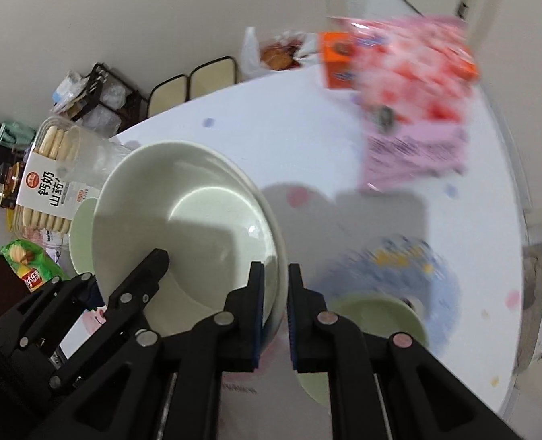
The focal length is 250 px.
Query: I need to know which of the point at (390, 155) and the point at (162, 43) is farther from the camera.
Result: the point at (162, 43)
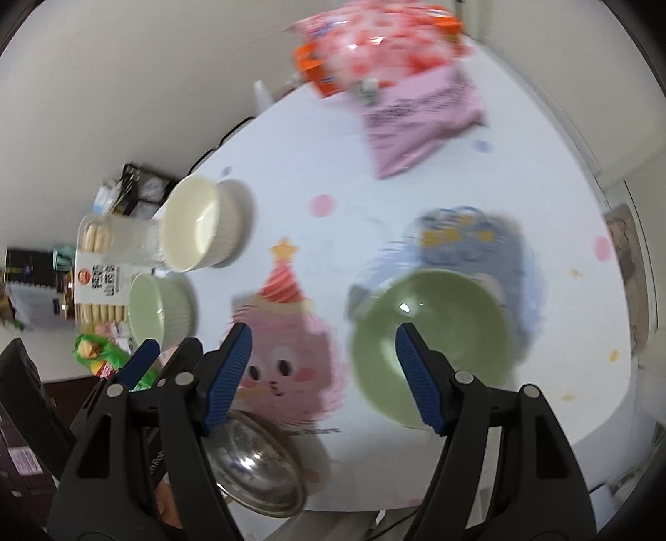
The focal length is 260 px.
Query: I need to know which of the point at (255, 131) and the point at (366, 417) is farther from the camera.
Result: the point at (255, 131)
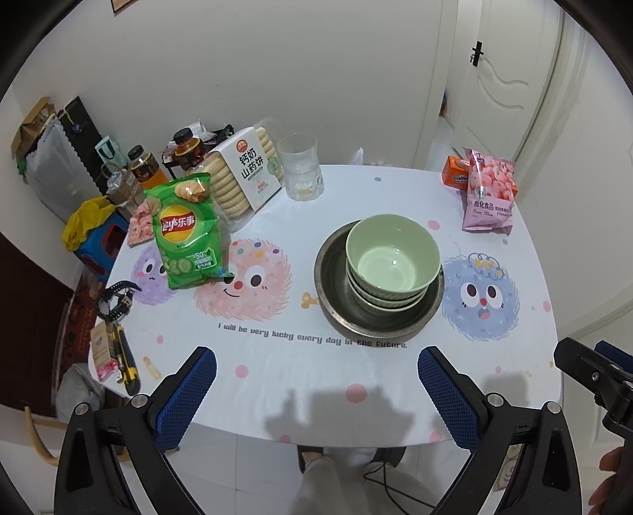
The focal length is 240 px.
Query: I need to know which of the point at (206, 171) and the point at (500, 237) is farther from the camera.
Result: the point at (500, 237)
